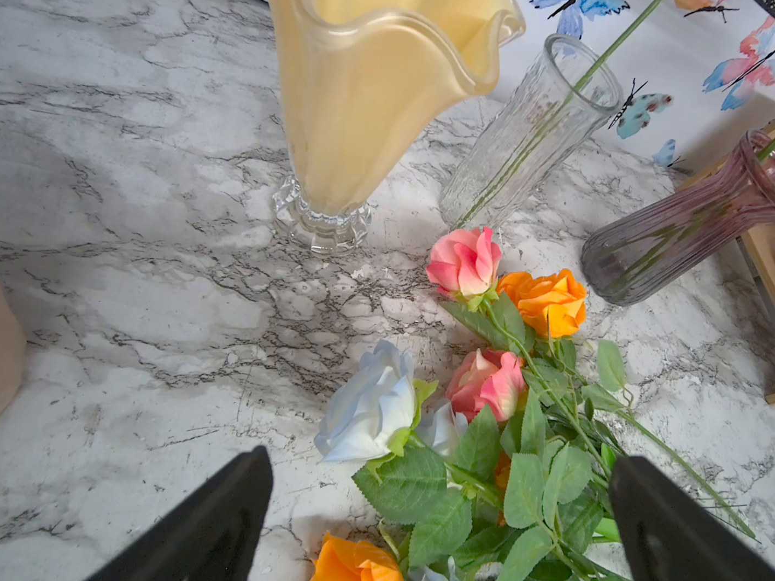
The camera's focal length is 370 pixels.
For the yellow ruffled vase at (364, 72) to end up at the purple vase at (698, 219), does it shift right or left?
right

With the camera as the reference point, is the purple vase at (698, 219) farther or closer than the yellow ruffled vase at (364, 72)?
farther

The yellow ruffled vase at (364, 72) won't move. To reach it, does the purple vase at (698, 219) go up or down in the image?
up

